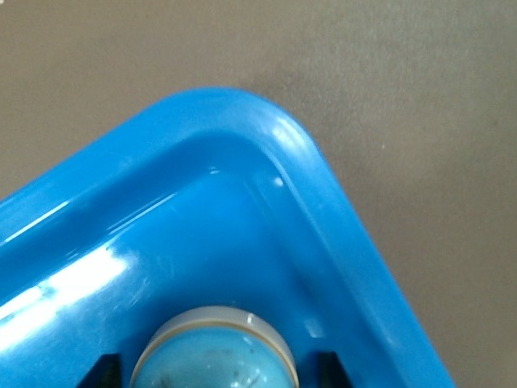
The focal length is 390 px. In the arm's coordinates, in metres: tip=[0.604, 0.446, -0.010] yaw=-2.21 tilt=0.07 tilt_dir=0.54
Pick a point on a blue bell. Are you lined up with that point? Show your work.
Blue bell: at (215, 383)
Where the gripper would land: (218, 364)
Offset right in the picture ~ 0.005 m
Offset up in the picture ~ 0.015 m (measured parallel to the ground, though from here the point appears below the landing spot)
Picture right, in the arm's axes = (cos(yaw), sin(yaw)) = (cos(-2.21), sin(-2.21)) = (-0.597, -0.803)
Picture up, in the arm's axes = (-sin(yaw), cos(yaw)) = (0.803, -0.597)
Move = offset right * picture right + offset up * picture up = 0.005 * (-0.597, -0.803) + 0.015 * (0.803, -0.597) = (0.009, -0.013) m
New position = tip + move = (0.604, 0.446) + (0.009, -0.013) = (0.613, 0.433) m
Length of the move = sqrt(0.009**2 + (-0.013)**2) = 0.016 m
Lined up (within 0.02 m)? 0.016 < 0.02, so yes
